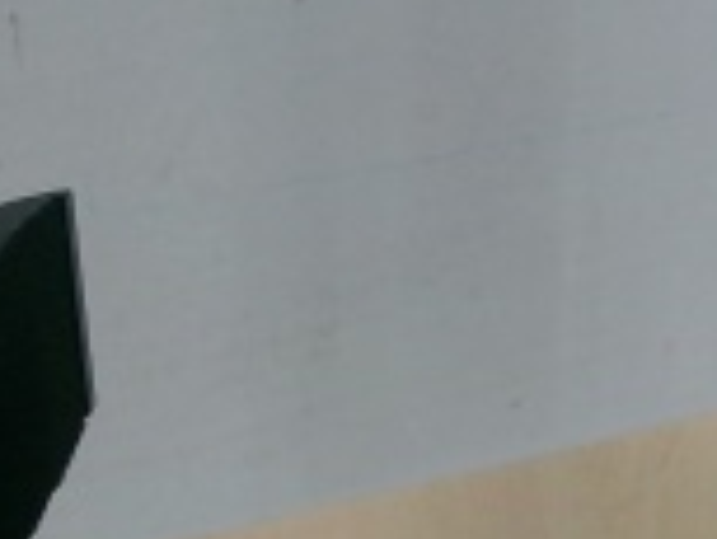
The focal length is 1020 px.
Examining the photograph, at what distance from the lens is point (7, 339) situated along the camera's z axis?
0.291 ft

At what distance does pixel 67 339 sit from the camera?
0.349 feet

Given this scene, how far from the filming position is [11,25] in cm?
29.5

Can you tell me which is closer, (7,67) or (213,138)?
(7,67)

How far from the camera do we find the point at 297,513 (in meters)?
0.405

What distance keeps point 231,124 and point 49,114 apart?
56 millimetres

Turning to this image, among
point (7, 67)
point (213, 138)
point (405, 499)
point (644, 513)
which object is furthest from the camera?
point (644, 513)

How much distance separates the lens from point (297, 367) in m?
0.359

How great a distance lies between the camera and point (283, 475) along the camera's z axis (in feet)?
1.224

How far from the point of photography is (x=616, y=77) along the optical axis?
1.163ft

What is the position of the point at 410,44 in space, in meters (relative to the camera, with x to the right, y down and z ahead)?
(0.017, -0.074, 0.330)

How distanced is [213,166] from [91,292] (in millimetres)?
56

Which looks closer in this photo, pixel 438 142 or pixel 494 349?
pixel 438 142

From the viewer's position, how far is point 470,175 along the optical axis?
13.86 inches

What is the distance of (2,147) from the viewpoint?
1.004ft

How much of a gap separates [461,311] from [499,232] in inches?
1.26

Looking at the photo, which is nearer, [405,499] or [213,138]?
[213,138]

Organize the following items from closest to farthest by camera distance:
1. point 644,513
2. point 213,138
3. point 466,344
point 213,138 < point 466,344 < point 644,513

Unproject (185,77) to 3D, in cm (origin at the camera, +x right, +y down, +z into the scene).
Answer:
(-5.4, -6.0, 31.4)

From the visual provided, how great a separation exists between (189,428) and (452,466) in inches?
4.01

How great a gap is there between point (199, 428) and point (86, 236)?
80mm

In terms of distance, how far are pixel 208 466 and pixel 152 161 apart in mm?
112

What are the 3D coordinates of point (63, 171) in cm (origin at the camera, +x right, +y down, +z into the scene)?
(-9.1, -3.1, 31.4)
